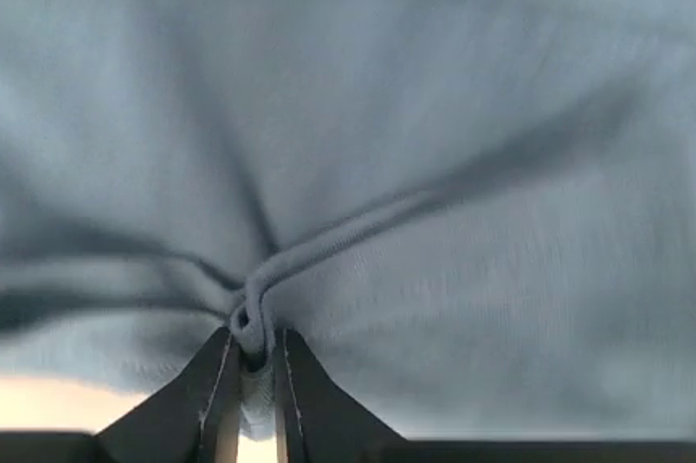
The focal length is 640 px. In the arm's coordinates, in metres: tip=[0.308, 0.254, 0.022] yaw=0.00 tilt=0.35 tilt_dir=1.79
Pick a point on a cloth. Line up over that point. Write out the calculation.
Cloth: at (449, 130)
Spot straight below the gripper: (254, 344)
Gap right in the picture ≈ 0.038 m
Gap up in the picture ≈ 0.051 m
Picture right, in the arm's axes = (cos(yaw), sin(yaw)) = (cos(0.00), sin(0.00)) = (1.000, 0.000)
Picture up, in the arm's axes = (-sin(yaw), cos(yaw)) = (0.000, 1.000)
Move = gap right · picture right + gap up · picture up = 0.038 · (1.000, 0.000) + 0.051 · (0.000, 1.000) = (0.038, 0.051) m
Goal = tip + move = (0.308, 0.254) + (0.038, 0.051) = (0.346, 0.305) m
Length of the move = √(0.038² + 0.051²) = 0.064 m
Lined up before moving (within 0.02 m)? 0.064 ≥ 0.02, so no
